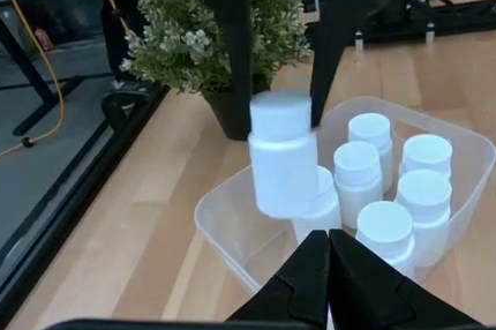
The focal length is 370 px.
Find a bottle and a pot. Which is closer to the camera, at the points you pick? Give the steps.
Bottle: at (282, 139), depth ≈ 21.0 cm
Pot: at (217, 98), depth ≈ 41.1 cm
Compare the depths: 21.0 < 41.1
Closer: bottle
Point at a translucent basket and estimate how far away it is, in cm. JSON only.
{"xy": [253, 240], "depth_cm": 34.5}
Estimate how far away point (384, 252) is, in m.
0.234
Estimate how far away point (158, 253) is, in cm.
35.4
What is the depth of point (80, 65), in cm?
303.9
